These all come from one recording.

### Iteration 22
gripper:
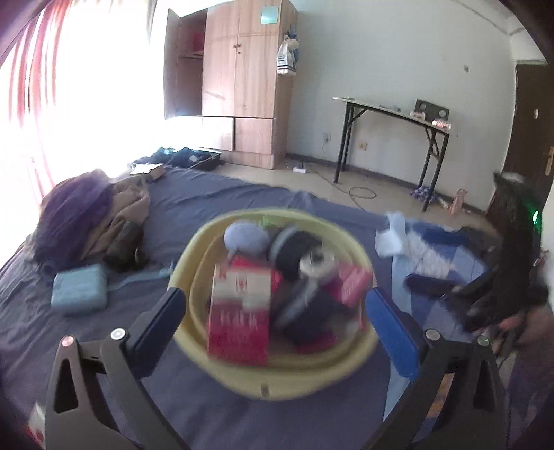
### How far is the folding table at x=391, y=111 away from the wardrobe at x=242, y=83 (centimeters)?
That's roughly 113.2 centimeters.

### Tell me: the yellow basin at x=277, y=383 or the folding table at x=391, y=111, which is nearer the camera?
Looks like the yellow basin.

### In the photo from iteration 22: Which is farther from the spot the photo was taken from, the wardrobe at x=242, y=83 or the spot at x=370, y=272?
The wardrobe at x=242, y=83 is further away.


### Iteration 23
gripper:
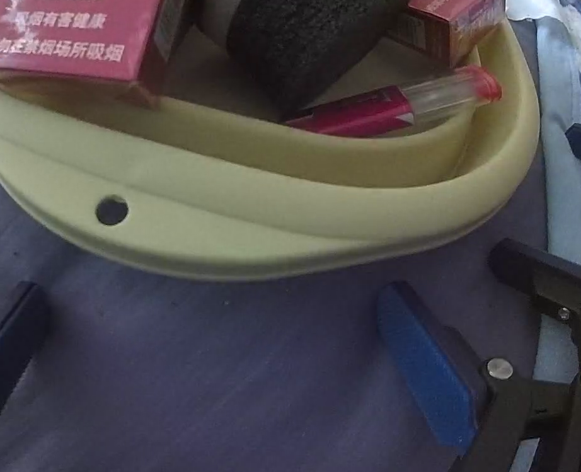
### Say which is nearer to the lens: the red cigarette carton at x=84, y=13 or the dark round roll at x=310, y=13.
The red cigarette carton is in front.

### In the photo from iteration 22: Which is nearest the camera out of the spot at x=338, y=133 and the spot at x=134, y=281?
The spot at x=134, y=281, I think.


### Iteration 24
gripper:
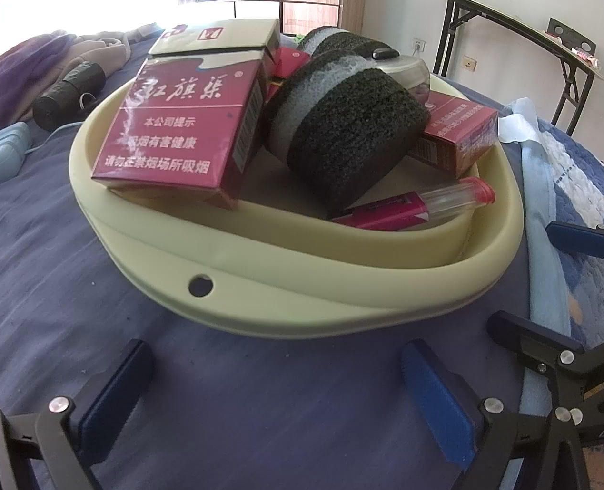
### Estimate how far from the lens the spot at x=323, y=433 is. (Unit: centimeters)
Estimated at 8.7 centimeters.

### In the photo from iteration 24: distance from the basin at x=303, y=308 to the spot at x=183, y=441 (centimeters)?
It's about 6.5 centimeters.

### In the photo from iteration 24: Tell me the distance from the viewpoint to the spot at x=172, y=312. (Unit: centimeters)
Around 11.0 centimeters.

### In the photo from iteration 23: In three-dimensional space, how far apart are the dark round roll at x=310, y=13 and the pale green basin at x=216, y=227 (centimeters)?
approx 6.3 centimeters

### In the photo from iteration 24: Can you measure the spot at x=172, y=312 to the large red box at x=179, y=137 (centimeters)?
Approximately 7.0 centimeters.

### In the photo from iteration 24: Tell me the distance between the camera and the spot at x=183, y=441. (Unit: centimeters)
The spot at x=183, y=441 sits about 7.9 centimeters away.

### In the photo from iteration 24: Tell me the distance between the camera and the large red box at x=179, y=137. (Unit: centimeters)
Maybe 8.1 centimeters.

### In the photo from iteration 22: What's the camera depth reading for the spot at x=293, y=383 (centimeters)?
14.7 centimeters or so.

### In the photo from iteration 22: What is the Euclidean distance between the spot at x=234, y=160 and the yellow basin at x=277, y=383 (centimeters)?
The distance is about 183.8 centimeters.

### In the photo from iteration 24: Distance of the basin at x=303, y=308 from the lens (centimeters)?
I'd estimate 8.2 centimeters.

